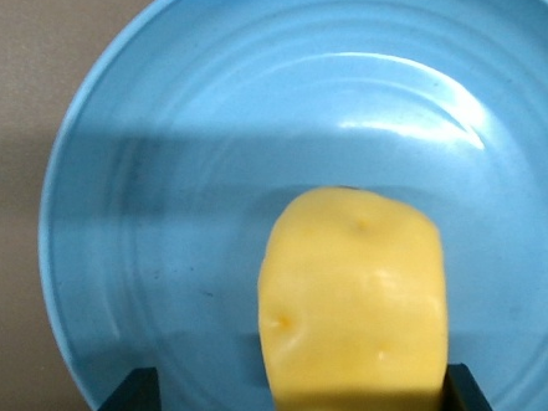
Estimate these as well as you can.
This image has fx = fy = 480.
Operator: The distance from the gripper fingertips to the plate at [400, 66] is what? Use mm. Leave out the unit.
Robot: 110
